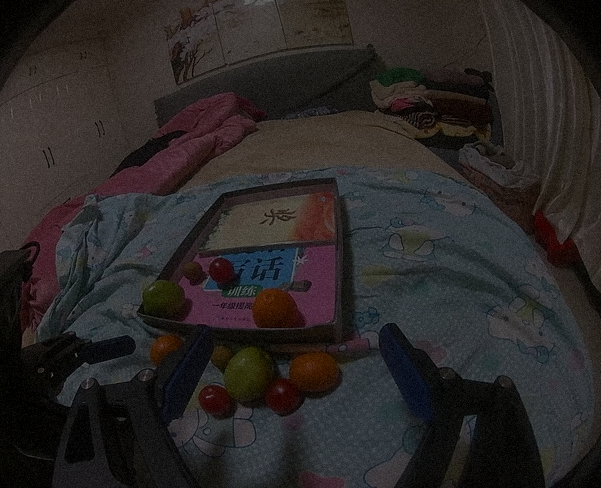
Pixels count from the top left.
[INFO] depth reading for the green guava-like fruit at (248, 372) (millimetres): 163
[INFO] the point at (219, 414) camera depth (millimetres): 160
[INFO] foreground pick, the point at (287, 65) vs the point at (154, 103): point at (287, 65)
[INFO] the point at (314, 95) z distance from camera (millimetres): 1553
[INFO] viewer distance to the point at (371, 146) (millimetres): 638
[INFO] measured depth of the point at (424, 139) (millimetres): 1148
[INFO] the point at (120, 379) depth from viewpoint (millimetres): 178
